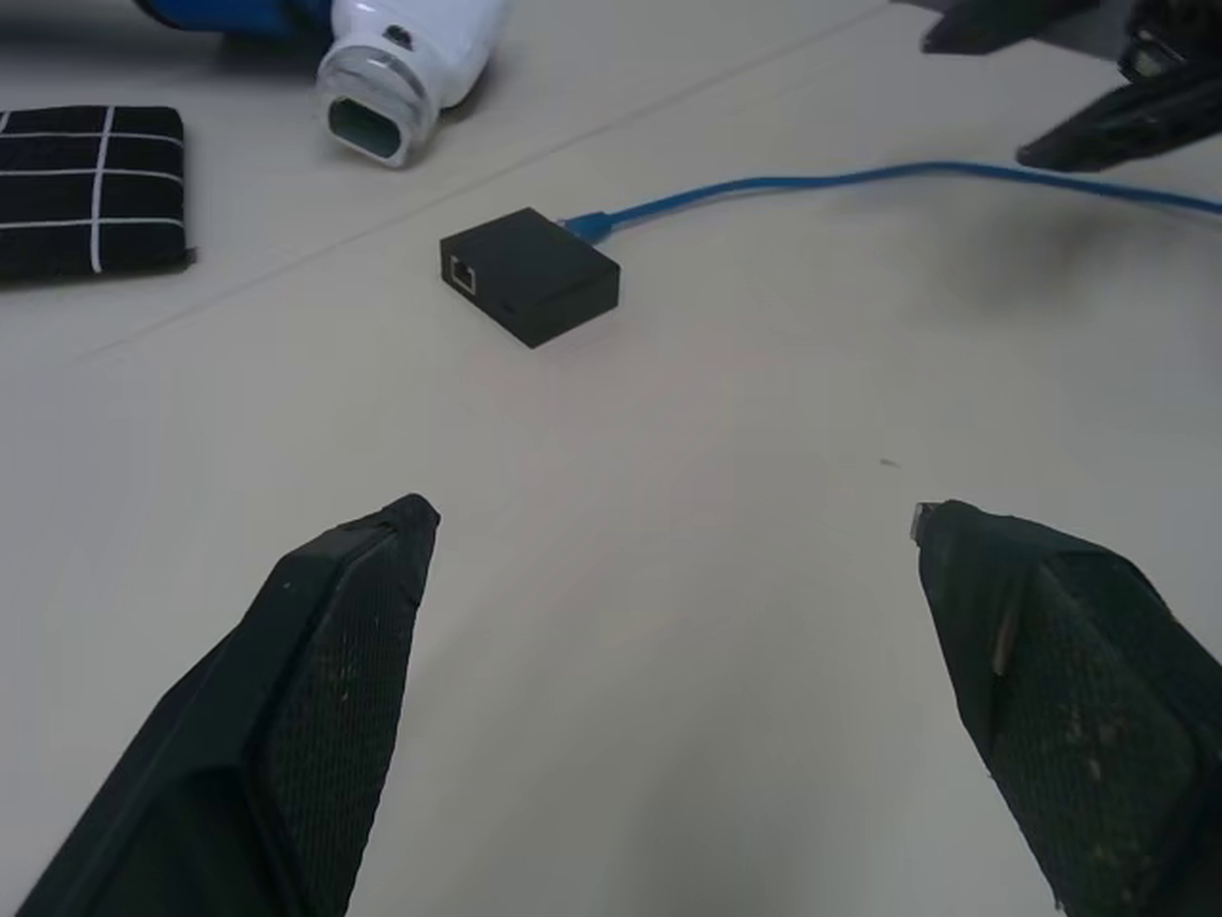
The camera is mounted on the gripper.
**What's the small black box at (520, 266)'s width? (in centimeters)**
5.8 centimeters.

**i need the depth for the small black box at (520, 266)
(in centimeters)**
27.3 centimeters.

